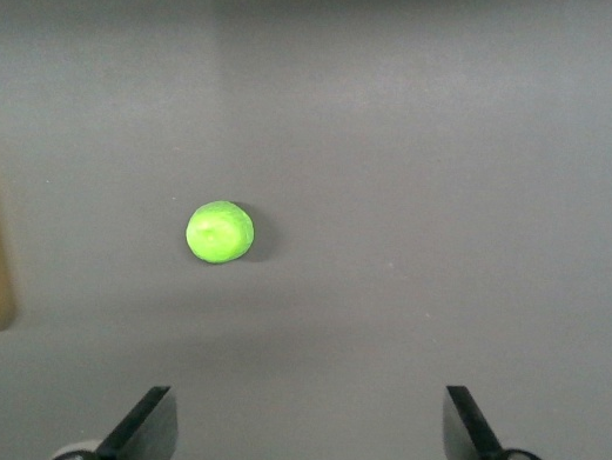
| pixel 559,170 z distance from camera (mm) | 556 |
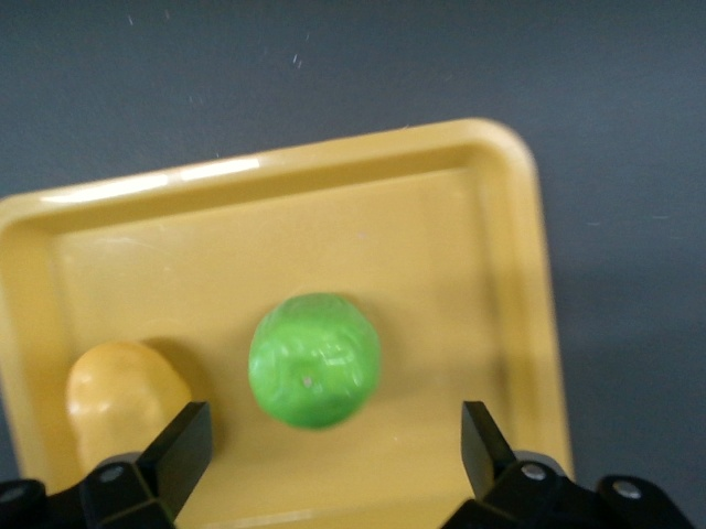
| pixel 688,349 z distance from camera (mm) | 275 |
